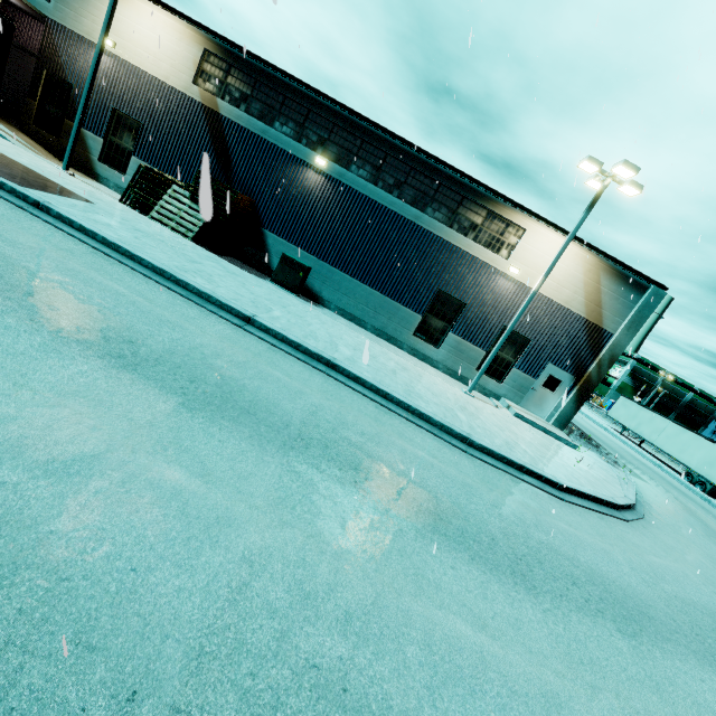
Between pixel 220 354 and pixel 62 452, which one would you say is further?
pixel 220 354

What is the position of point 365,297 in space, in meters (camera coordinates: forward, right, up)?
(17.08, 0.35, 2.91)

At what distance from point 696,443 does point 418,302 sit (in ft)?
94.3

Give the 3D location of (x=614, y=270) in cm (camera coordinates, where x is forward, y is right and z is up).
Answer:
(1579, 1132, 387)

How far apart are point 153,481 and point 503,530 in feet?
18.5

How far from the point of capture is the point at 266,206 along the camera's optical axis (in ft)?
54.5

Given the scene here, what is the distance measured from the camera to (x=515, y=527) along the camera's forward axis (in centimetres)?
663

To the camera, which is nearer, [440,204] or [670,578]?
[670,578]

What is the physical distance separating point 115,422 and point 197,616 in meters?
2.32

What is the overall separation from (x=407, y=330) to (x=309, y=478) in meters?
13.1

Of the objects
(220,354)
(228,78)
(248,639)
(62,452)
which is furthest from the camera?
(228,78)

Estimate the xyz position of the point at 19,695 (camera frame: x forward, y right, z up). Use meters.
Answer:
(1.88, -1.78, -1.78)

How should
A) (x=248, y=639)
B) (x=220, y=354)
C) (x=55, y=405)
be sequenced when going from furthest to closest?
(x=220, y=354), (x=55, y=405), (x=248, y=639)

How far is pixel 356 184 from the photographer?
1603 centimetres

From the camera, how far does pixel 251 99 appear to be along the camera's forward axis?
15.8 m

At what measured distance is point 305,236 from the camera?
16.7m

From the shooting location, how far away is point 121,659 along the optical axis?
221 cm

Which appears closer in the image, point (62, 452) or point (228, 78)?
point (62, 452)

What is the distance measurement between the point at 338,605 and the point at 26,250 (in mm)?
8168

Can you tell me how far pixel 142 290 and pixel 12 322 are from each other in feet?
11.0

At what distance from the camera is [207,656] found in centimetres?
245

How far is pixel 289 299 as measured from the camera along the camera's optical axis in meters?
13.5

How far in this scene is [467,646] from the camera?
3648 mm
